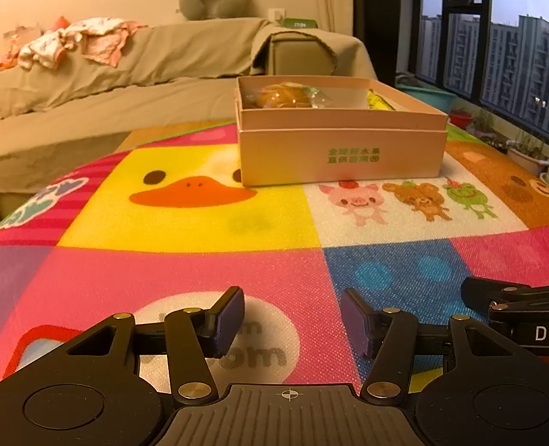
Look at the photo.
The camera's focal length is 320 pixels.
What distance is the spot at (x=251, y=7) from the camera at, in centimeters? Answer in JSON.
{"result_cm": 129.4}

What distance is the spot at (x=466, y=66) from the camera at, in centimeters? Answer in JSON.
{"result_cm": 238.3}

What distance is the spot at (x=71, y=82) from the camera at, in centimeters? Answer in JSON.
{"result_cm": 117.3}

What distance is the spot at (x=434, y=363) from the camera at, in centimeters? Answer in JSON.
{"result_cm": 11.9}

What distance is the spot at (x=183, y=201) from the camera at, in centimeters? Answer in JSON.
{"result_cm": 25.3}

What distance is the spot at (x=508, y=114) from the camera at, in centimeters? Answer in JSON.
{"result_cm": 195.6}

